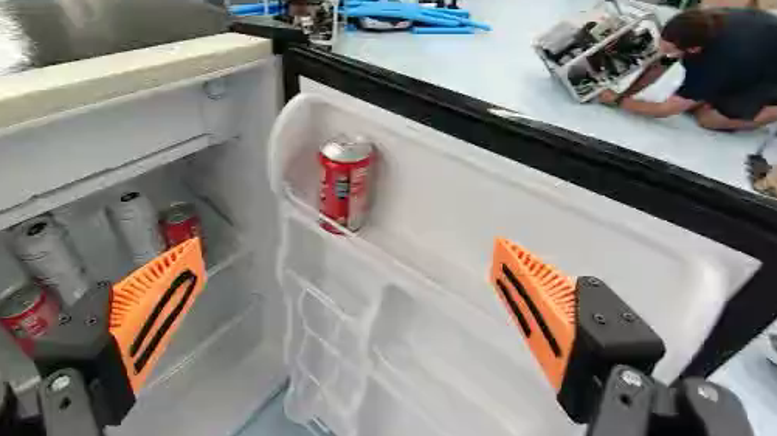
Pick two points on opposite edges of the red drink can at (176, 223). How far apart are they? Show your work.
Real size ~ 5.6 cm
Endpoints: (162, 229), (196, 216)
Apparent size = sqrt((196 - 162)**2 + (229 - 216)**2) = 36 px
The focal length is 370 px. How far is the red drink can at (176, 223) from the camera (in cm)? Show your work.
Distance from the camera = focal length * real size / apparent size = 370 * 5.6 / 36 = 57.6 cm
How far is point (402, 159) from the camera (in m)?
0.367
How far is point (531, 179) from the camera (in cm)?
28.0
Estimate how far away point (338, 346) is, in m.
0.523
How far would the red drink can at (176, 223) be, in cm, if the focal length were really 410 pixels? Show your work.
Distance from the camera = focal length * real size / apparent size = 410 * 5.6 / 36 = 63.8 cm
